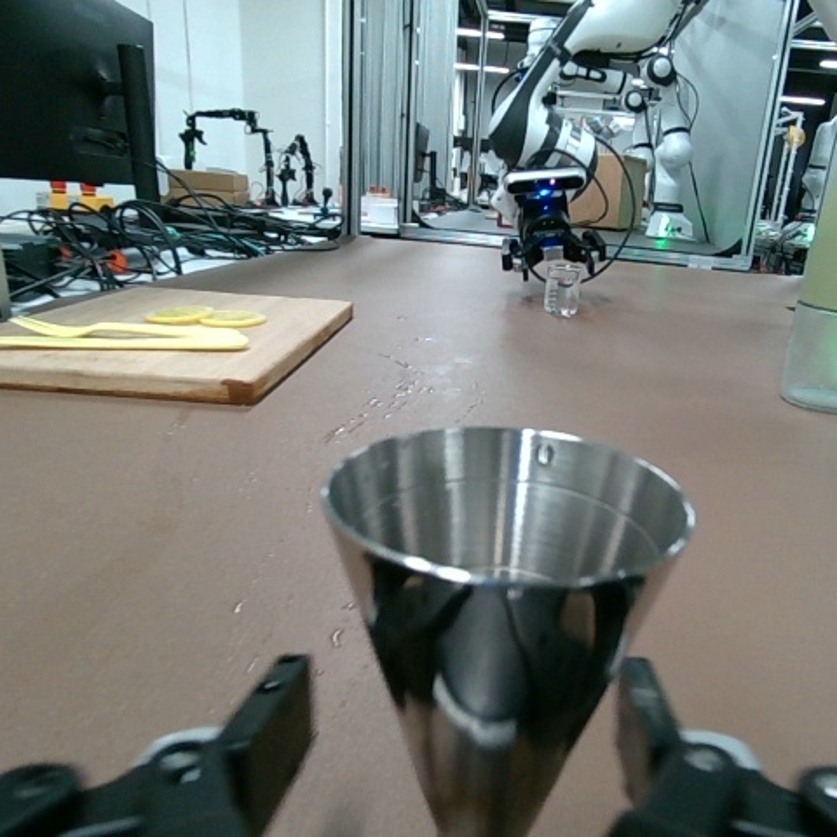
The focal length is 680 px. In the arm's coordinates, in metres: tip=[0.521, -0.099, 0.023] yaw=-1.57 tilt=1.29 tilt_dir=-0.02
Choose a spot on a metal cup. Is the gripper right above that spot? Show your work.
Metal cup: pixel (508, 557)
Spot straight below the gripper: (460, 794)
Gap right in the image: about 0.006 m
Gap up in the image: about -0.047 m, after correcting for the viewing angle (in raw pixels, the point is above the landing spot)
Image right, in the arm's axes = (cos(yaw), sin(yaw)) = (cos(-1.57), sin(-1.57)) = (0.001, -1.000)
Image up, in the arm's axes = (-sin(yaw), cos(yaw)) = (1.000, 0.001)
Move = gap right * image right + gap up * image up = 0.006 * (0.001, -1.000) + (-0.047) * (1.000, 0.001) = (-0.047, -0.006) m
Target = tip + move = (0.521, -0.099) + (-0.047, -0.006) = (0.474, -0.105) m
Distance to move = sqrt((-0.047)^2 + (-0.006)^2) = 0.047 m
Lined up (within 0.02 m)? 0.047 >= 0.02, so no
